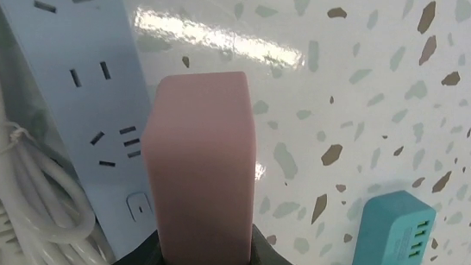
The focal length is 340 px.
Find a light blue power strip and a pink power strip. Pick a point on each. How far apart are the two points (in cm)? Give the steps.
Light blue power strip: at (89, 74), depth: about 14.7 cm
Pink power strip: at (202, 169), depth: about 8.3 cm
Offset across the image: about 6.9 cm
Depth offset = 14.7 - 8.3 = 6.4 cm
Total distance = sqrt(offset across the image^2 + depth offset^2) = sqrt(6.9^2 + 6.4^2) = 9.4 cm
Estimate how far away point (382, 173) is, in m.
0.276
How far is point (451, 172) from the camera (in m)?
0.310
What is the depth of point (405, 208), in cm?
26.9
